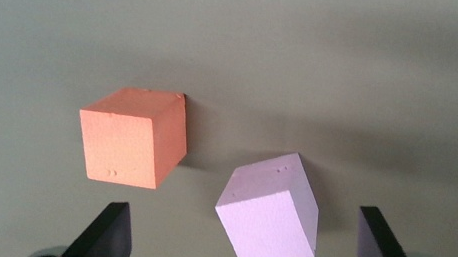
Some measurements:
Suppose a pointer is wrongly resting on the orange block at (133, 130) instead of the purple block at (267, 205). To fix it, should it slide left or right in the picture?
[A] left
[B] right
[B] right
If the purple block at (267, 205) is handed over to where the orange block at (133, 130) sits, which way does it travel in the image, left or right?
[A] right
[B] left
[B] left
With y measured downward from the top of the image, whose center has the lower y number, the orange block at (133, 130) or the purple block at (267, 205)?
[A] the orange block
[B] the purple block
[A] the orange block
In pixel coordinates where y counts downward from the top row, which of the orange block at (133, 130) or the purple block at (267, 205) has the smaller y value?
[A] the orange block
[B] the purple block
[A] the orange block
